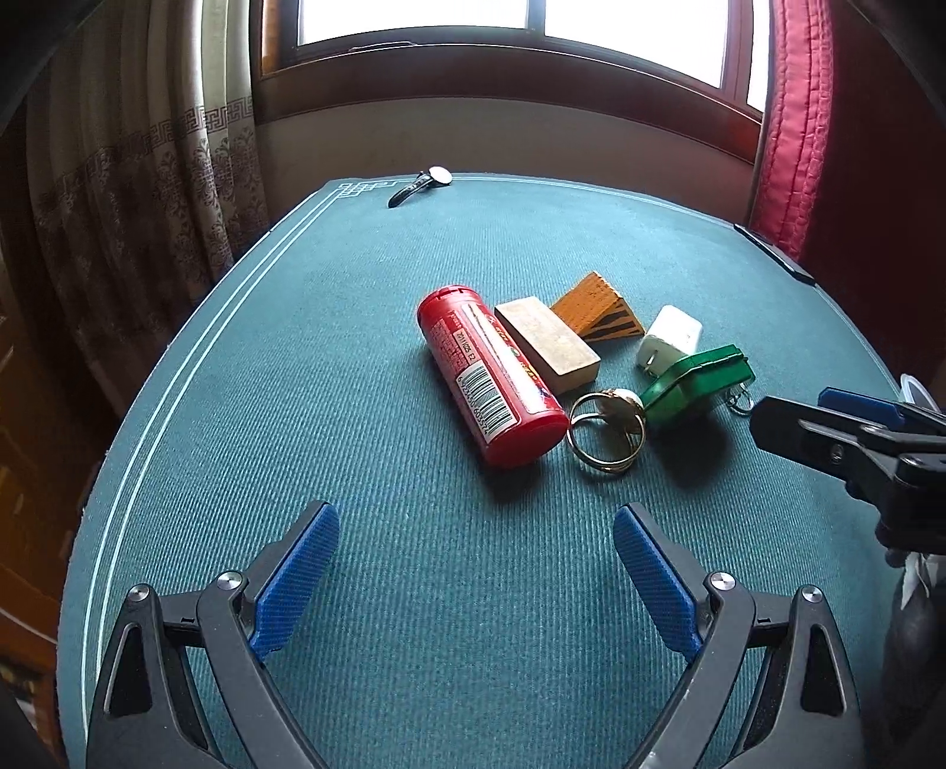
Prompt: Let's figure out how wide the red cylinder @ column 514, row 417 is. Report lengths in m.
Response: 0.03 m

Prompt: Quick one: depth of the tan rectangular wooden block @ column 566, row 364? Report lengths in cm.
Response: 16 cm

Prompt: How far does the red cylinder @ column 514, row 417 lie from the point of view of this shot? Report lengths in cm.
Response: 12 cm

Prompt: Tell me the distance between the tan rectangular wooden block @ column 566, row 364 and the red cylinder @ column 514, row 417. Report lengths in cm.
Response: 5 cm

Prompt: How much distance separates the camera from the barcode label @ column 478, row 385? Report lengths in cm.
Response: 13 cm

